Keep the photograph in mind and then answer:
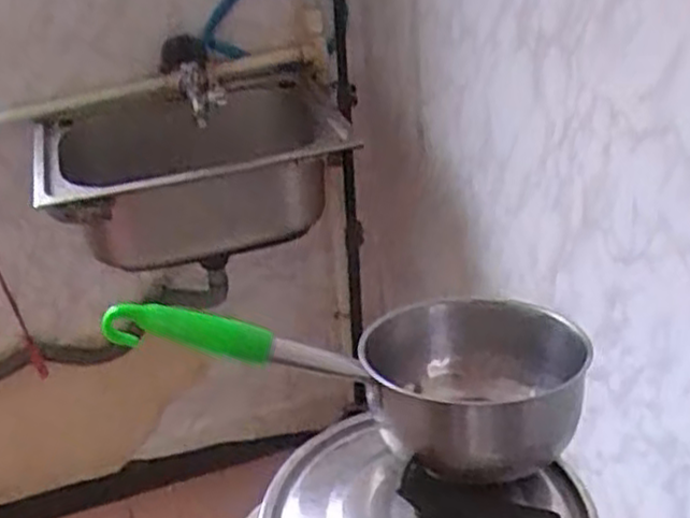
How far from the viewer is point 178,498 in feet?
5.592

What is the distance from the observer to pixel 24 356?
150.6cm

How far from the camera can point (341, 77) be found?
144.6cm

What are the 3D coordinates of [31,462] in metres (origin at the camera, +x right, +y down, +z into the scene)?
(-0.603, 0.392, 1.561)

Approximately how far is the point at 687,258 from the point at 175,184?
666 mm

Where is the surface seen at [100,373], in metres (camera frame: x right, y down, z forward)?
(-0.470, 0.220, 1.561)

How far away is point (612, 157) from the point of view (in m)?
0.786

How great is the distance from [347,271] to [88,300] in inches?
19.66

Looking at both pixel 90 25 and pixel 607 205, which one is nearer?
pixel 607 205

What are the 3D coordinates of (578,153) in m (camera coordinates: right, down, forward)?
(0.242, -0.110, 0.837)

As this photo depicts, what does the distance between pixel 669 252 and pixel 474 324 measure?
0.187 meters

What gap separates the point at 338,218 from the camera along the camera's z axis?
1.580 m

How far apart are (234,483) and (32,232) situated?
653mm

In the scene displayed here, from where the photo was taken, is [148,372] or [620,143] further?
[148,372]

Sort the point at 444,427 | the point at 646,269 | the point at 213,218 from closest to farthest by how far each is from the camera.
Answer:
the point at 444,427 < the point at 646,269 < the point at 213,218

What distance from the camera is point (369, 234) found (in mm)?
1591

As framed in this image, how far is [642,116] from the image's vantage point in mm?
722

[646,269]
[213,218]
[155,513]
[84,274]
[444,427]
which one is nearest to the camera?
[444,427]

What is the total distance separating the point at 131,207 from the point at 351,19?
670 millimetres

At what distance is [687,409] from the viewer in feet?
2.510

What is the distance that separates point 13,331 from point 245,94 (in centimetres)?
61.8

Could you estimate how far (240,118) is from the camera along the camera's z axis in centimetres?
135.6

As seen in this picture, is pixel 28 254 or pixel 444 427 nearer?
pixel 444 427
